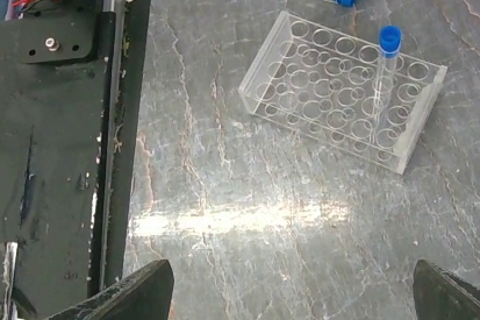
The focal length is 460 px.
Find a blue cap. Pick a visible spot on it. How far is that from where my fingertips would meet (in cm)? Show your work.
Where the fingertips would meet: at (291, 276), depth ≈ 14.9 cm
Blue cap: at (391, 36), depth ≈ 27.2 cm
Ahead = object depth − fingertip depth = 27.2 − 14.9 = 12.3 cm
Right of the fingertips ≈ 5.8 cm
Down from the fingertips ≈ -12.6 cm
Total distance = √(ahead² + right² + down²) = √(12.3² + 5.8² + (-12.6)²) = 18.5 cm
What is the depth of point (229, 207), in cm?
34.6
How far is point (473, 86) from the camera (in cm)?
35.0
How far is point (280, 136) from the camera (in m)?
0.36
